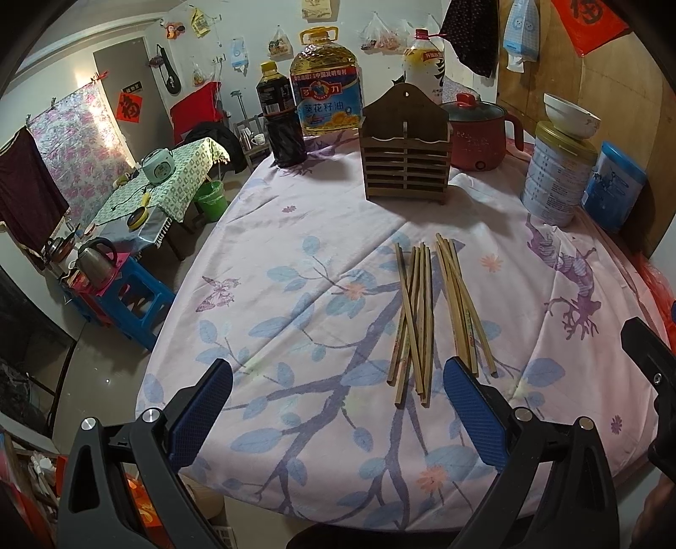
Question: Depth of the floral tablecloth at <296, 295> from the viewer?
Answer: 13.0 inches

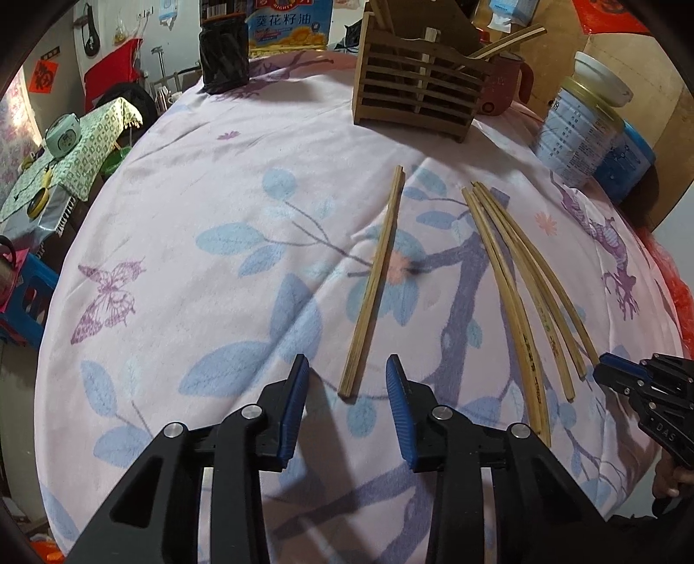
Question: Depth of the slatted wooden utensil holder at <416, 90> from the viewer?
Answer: 8.5 inches

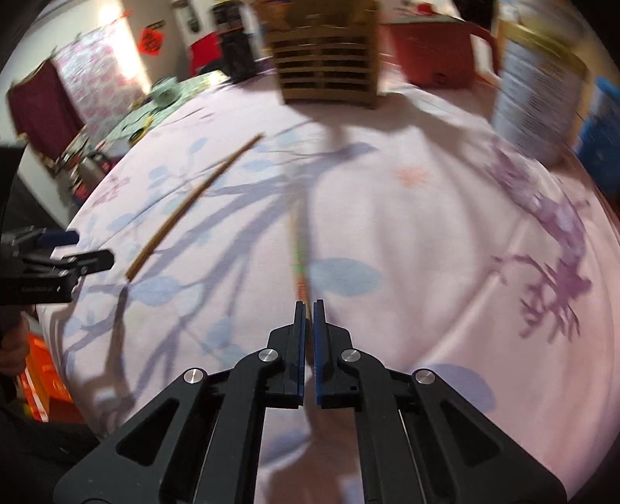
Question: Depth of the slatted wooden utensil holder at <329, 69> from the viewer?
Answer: 9.5 inches

